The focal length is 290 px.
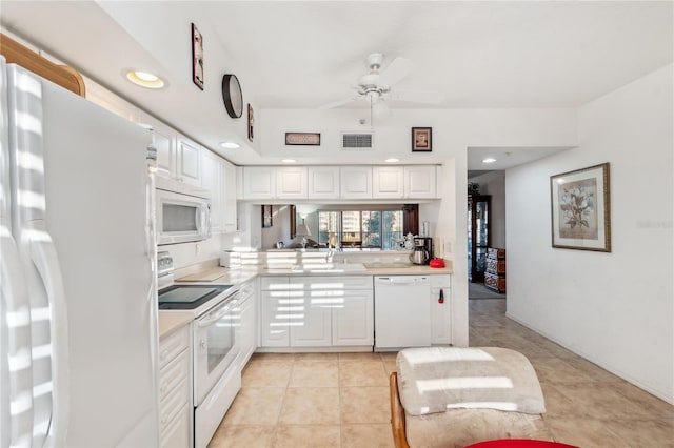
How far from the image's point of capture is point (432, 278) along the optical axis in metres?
3.18

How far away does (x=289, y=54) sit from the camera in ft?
7.09

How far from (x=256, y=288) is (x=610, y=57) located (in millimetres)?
3644

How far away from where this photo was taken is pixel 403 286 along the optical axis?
312 centimetres

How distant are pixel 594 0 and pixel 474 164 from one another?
248 centimetres

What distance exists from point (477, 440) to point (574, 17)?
7.93 feet

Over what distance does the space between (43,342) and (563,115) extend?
4285 mm

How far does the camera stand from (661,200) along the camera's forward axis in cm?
235

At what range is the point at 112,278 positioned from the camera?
2.66ft

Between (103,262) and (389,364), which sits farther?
(389,364)

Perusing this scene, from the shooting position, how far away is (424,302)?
314cm

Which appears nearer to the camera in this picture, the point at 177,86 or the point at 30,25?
the point at 30,25

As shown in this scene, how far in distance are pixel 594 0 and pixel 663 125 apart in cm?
143

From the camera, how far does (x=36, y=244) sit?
574 mm

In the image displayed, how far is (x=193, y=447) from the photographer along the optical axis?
5.55ft

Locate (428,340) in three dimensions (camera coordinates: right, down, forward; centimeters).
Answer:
(98, 125, 312)

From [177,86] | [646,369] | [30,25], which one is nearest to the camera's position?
[30,25]

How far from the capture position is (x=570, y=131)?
126 inches

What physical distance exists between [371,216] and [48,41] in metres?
4.92

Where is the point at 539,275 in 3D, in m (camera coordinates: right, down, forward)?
(2.59, 0.65, 3.72)

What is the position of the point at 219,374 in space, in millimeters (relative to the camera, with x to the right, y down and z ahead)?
(-820, 1056, 2035)

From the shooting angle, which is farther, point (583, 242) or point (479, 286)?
point (479, 286)

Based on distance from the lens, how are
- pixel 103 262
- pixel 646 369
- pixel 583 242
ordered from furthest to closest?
pixel 583 242, pixel 646 369, pixel 103 262
